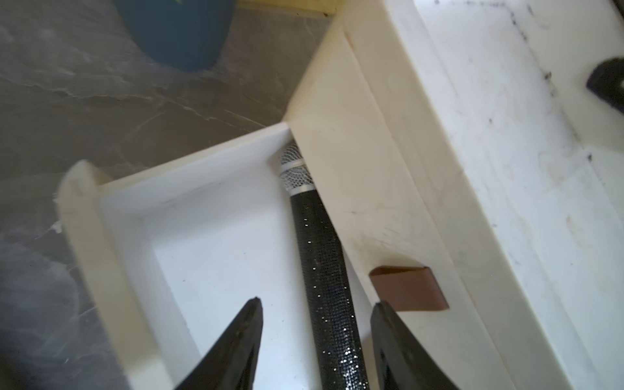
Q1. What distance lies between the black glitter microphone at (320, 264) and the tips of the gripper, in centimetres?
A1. 8.5 centimetres

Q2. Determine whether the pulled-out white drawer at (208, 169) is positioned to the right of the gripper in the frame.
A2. No

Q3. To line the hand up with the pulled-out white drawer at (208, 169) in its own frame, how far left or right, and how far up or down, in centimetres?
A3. Left 7.4 centimetres / up 3.0 centimetres

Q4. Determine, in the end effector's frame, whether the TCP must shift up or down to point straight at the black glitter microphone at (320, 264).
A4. Down

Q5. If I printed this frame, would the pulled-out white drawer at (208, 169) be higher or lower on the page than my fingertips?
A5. Higher

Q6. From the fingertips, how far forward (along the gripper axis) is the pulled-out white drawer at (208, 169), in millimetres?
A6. 81 millimetres

